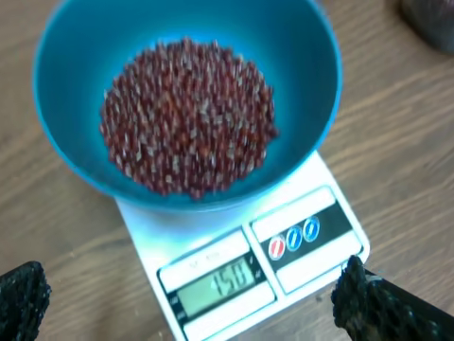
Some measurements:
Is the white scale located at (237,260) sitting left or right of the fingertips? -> Right.
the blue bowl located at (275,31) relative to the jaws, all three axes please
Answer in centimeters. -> Right by 5 centimeters, up by 7 centimeters and forward by 16 centimeters.
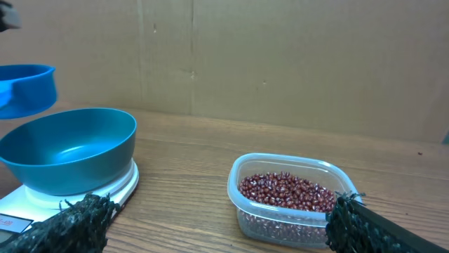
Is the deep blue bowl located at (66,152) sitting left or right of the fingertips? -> Left.
